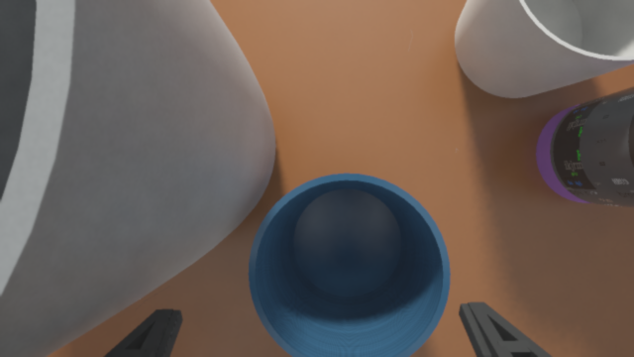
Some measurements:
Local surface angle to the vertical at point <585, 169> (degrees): 0
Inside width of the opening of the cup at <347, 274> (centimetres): 6.9
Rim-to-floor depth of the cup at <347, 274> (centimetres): 7.4
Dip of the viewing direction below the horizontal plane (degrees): 86
